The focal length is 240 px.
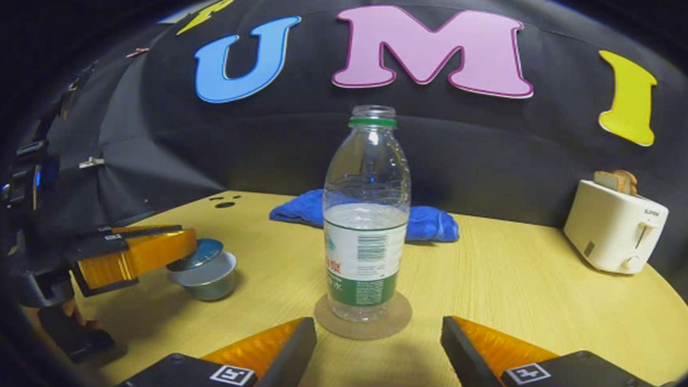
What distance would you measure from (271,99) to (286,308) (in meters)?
0.499

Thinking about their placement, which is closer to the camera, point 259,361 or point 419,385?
point 259,361

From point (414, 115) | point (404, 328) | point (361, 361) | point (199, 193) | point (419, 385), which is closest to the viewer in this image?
point (419, 385)

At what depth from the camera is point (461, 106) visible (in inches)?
15.21

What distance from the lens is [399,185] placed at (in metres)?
0.164

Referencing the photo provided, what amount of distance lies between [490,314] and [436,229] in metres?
0.195

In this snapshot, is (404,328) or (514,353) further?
(404,328)

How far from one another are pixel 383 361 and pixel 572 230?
49.4 cm

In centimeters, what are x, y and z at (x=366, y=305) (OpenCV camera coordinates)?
(1.8, 10.9, 18.8)

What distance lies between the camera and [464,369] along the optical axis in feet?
0.233

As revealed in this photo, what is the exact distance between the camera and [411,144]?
0.470 meters

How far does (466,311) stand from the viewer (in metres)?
0.199

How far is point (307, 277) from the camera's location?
0.280 m

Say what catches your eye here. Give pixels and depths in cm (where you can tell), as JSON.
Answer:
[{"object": "wooden table", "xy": [544, 289], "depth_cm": 21.1}, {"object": "round coaster", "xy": [336, 325], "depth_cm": 19.2}, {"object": "white toaster", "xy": [613, 236]}, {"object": "uncapped water bottle", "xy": [364, 234]}, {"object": "teacup", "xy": [212, 277], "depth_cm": 21.8}]

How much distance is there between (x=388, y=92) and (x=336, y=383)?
0.497 meters

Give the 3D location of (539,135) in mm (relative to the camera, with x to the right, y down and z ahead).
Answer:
(371, -164, 341)

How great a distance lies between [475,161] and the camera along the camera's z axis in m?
0.433

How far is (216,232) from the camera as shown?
1.417 feet
